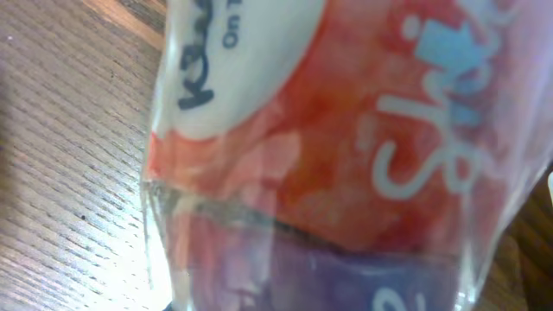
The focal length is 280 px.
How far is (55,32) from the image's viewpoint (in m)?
0.090

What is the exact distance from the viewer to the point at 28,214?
3.83 inches

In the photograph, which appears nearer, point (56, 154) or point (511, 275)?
point (56, 154)

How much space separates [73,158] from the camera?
97mm

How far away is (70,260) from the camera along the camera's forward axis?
0.332 ft

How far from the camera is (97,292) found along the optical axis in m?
0.105

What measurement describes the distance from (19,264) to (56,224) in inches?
0.78

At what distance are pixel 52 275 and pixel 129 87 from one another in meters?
0.074

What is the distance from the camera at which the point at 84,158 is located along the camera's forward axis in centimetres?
9.7

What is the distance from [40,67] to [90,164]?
0.035 metres

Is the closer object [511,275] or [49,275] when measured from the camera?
[49,275]

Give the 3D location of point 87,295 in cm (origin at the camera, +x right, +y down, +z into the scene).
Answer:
(-7.2, 5.3, 10.4)

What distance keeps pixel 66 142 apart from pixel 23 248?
0.042m

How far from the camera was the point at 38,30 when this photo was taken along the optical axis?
3.53 inches

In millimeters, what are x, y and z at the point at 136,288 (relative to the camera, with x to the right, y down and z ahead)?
(-54, 51, 106)

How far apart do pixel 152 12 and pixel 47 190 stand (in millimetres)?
72

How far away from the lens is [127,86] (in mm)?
96

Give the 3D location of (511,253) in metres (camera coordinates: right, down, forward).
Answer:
(0.108, 0.045, 0.129)

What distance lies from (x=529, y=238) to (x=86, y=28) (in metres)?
0.199

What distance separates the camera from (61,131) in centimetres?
9.5

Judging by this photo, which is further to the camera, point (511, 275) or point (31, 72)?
point (511, 275)
